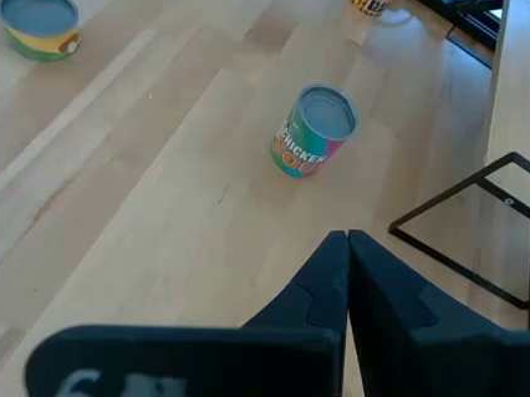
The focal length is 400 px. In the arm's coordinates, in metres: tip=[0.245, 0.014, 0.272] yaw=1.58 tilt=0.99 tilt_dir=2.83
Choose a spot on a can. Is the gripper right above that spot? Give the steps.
Can: pixel (320, 125)
Spot straight below the gripper: (173, 368)
Gap right in the image ≈ 0.087 m
Gap up in the image ≈ 0.208 m
Image right, in the arm's axes = (cos(yaw), sin(yaw)) = (cos(1.58), sin(1.58)) = (-0.009, 1.000)
Image up, in the arm's axes = (-sin(yaw), cos(yaw)) = (-1.000, -0.009)
Move = gap right × image right + gap up × image up = 0.087 × (-0.009, 1.000) + 0.208 × (-1.000, -0.009) = (-0.209, 0.085) m
Goal = tip + move = (0.245, 0.014) + (-0.209, 0.085) = (0.036, 0.099) m
Distance to move = √((-0.209)² + 0.085²) = 0.226 m
Lined up (within 0.02 m)? 0.226 ≥ 0.02, so no
